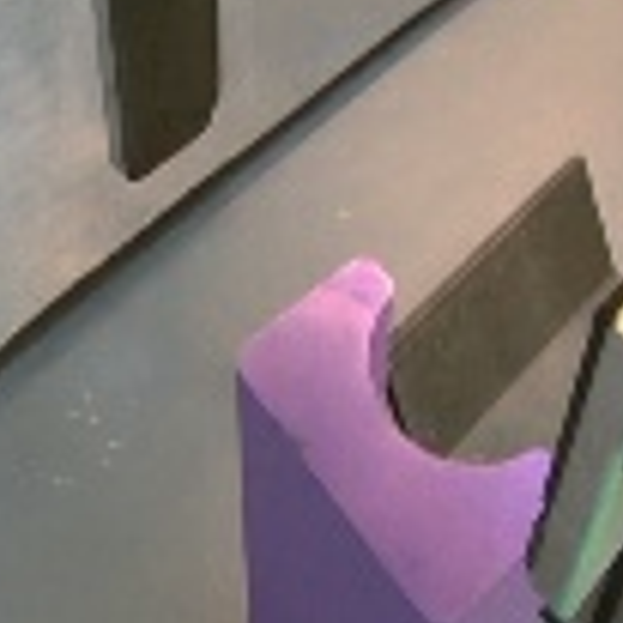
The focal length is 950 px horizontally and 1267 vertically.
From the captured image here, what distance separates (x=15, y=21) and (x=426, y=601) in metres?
0.30

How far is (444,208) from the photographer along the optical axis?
432 mm

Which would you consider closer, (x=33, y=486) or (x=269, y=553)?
(x=269, y=553)

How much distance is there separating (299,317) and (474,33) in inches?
13.49

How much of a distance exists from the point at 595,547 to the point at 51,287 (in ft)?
0.96

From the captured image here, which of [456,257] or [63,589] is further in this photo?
[456,257]

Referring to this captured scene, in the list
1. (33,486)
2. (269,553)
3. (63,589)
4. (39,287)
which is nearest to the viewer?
(269,553)

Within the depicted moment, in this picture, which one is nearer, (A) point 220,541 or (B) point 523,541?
(B) point 523,541

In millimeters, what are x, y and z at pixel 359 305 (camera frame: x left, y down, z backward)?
(-10, 0, -190)

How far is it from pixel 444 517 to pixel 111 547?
199 mm

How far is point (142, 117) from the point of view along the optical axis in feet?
0.53

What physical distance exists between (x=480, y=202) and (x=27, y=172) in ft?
0.64

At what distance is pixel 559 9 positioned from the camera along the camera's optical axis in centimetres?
51.5

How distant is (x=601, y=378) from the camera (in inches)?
4.64

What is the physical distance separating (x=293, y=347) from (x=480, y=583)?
5.1 centimetres

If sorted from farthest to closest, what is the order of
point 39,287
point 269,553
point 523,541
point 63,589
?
point 39,287 > point 63,589 > point 269,553 > point 523,541

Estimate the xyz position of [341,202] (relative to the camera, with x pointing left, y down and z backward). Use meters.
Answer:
(-0.013, -0.035, -0.434)

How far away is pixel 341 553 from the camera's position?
0.17 m

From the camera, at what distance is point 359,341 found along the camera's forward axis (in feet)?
0.61

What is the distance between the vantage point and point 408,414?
34.1 centimetres

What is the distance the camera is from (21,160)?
38.3 centimetres

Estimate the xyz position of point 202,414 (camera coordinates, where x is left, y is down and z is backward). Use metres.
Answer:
(0.042, 0.030, -0.368)

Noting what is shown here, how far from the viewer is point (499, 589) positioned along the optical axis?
0.526 ft
